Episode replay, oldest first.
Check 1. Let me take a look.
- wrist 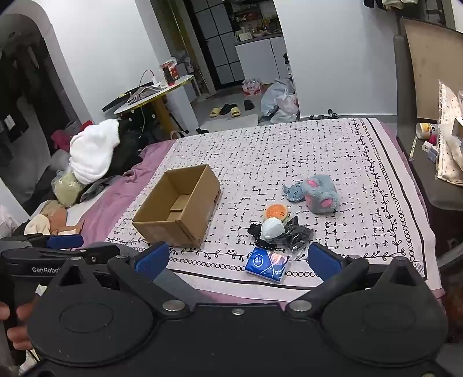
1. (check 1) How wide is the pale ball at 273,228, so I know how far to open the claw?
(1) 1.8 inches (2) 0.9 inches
1
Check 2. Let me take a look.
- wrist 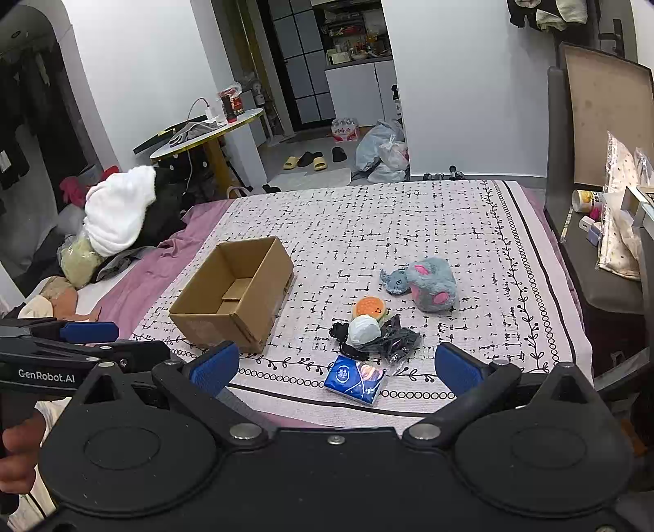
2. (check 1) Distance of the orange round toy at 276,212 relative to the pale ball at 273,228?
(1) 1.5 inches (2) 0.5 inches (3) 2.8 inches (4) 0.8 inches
3
